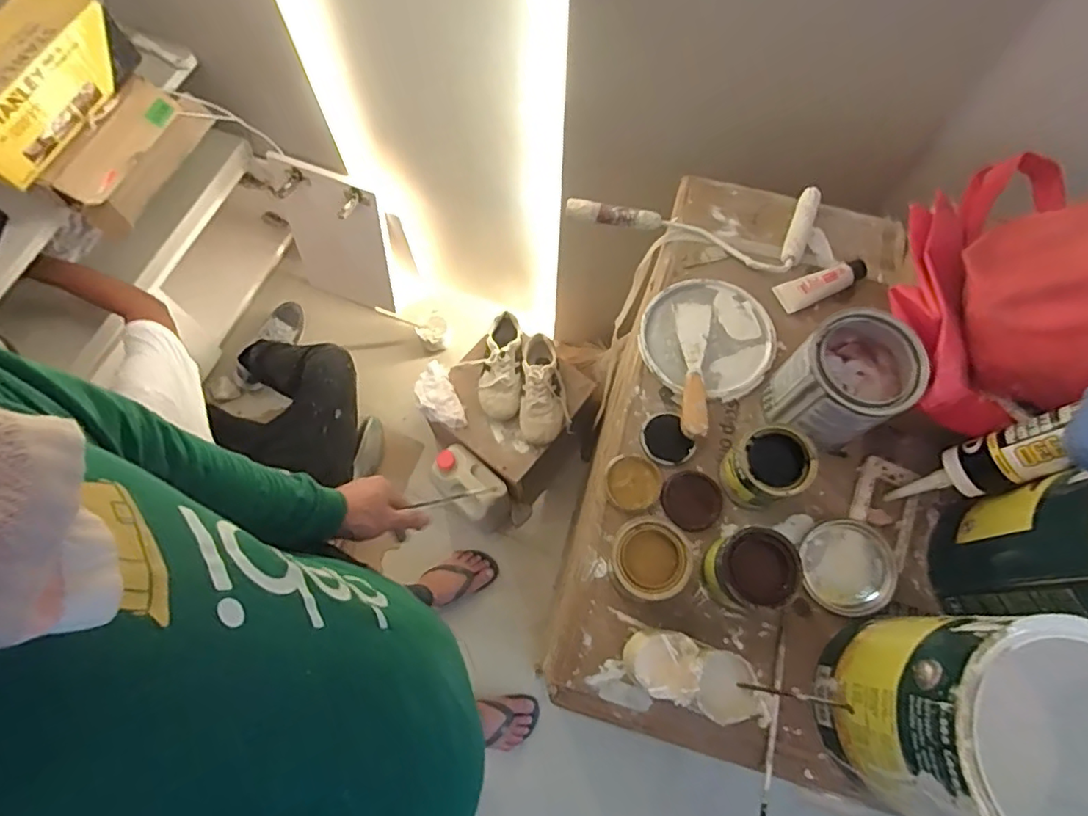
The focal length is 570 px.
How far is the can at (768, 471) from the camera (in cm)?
57.5
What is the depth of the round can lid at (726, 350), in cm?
66.8
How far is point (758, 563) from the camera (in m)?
0.508
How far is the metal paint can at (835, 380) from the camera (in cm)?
57.8
